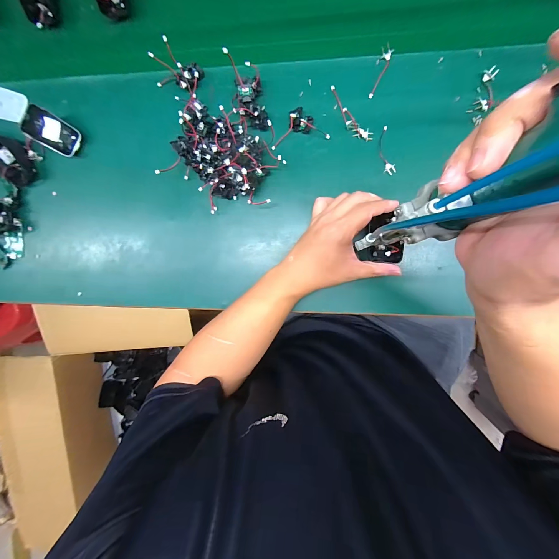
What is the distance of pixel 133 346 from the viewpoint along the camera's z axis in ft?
2.475

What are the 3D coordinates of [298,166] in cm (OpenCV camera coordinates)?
(2.7, -15.9, 37.5)

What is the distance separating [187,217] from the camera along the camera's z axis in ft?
1.340

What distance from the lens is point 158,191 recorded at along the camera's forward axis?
41.0cm

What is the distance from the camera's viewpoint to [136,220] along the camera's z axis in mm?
419

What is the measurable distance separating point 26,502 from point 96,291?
665 millimetres

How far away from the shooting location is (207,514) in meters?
0.186

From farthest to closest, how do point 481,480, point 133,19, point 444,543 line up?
point 133,19, point 481,480, point 444,543

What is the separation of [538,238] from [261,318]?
0.915ft

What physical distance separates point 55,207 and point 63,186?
0.116 feet

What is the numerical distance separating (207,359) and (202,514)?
173mm

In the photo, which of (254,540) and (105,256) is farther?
(105,256)

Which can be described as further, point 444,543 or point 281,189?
point 281,189

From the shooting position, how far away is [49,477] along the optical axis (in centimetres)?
67.7

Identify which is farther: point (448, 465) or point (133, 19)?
point (133, 19)

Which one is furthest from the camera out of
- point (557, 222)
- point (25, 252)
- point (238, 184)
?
point (25, 252)

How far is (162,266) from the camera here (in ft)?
1.374

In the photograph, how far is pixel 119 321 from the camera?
71.1 cm

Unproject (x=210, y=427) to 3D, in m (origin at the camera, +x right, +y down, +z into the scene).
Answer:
(-0.072, 0.155, 0.280)

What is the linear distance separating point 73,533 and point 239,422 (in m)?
0.141

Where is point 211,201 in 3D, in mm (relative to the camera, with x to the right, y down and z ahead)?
(-98, -113, 385)

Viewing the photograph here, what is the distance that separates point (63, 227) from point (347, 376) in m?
0.480

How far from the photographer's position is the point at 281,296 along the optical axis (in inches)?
13.58
